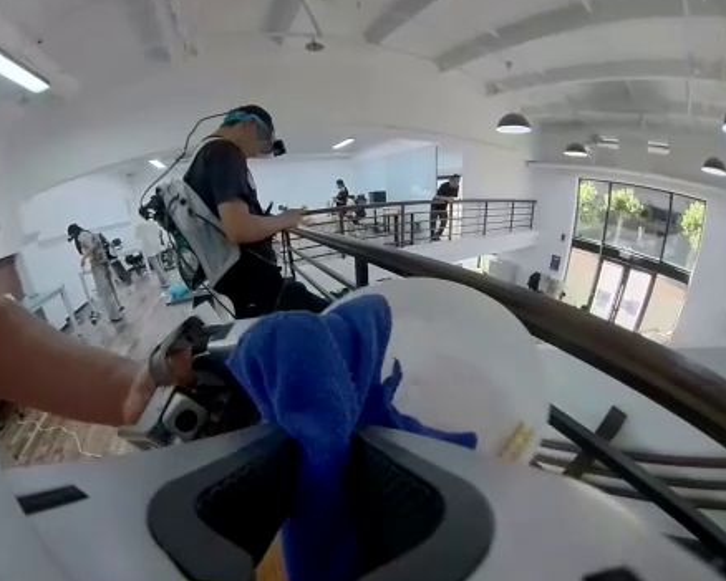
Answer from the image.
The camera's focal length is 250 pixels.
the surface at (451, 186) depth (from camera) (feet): 16.2
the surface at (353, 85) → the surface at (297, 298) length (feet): 12.9
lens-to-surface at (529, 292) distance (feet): 1.5
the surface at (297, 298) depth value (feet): 3.4
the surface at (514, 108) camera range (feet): 14.7
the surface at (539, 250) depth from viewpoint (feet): 20.3
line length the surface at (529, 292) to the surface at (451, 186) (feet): 17.0
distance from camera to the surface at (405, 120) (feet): 12.8
